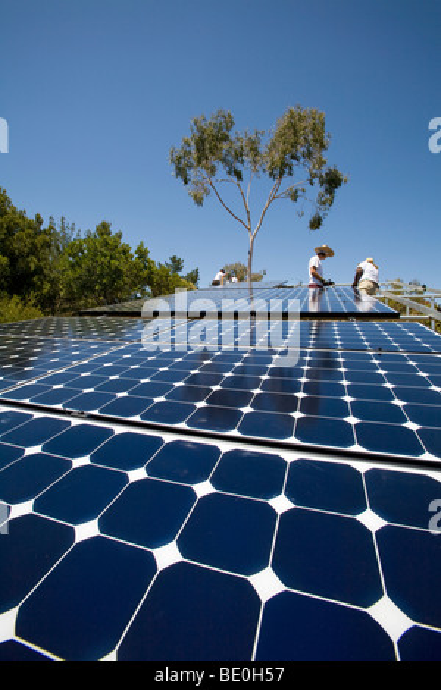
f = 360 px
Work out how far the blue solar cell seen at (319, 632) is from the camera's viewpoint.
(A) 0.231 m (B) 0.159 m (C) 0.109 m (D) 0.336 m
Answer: (D)
